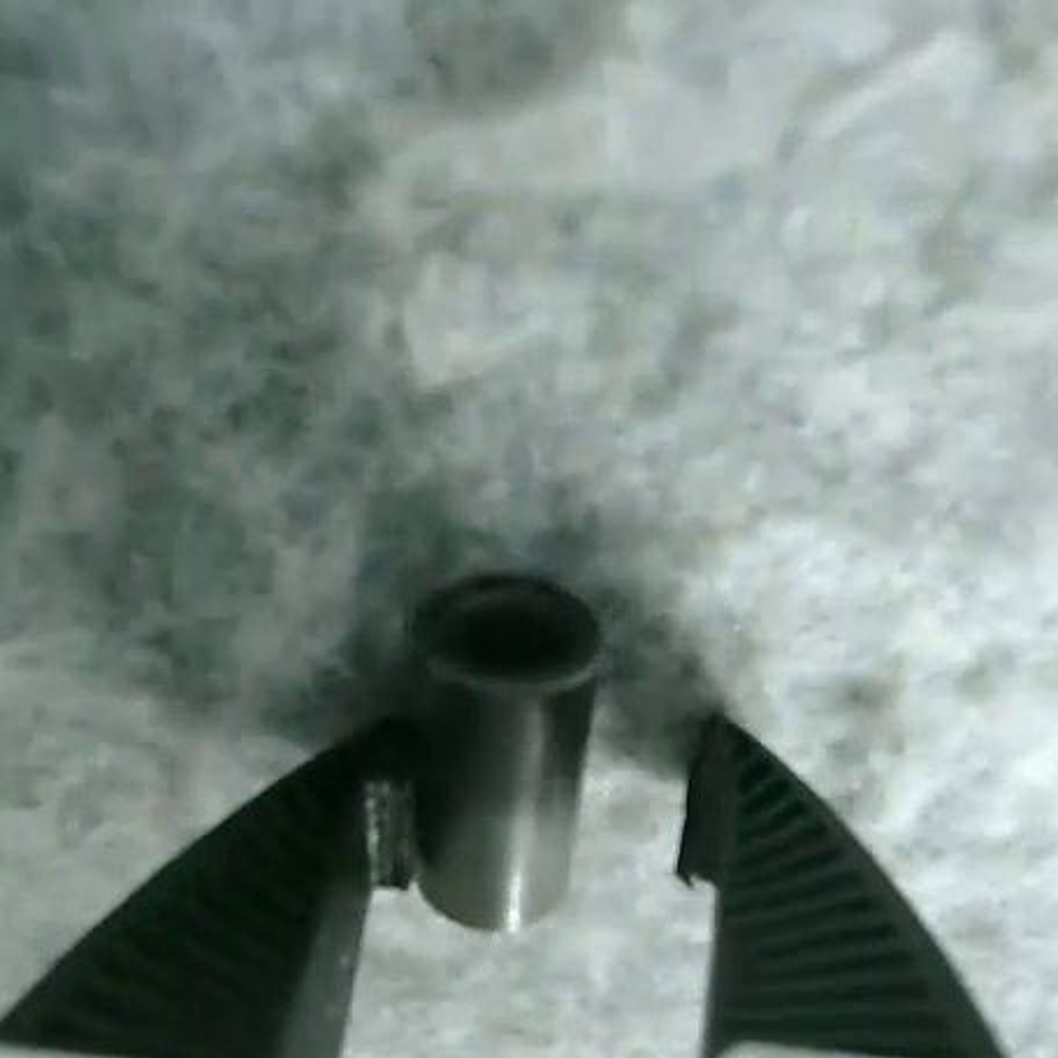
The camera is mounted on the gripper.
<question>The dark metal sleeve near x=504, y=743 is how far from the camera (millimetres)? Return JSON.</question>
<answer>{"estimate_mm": 98}</answer>
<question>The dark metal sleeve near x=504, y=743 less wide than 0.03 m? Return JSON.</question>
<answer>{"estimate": true}</answer>
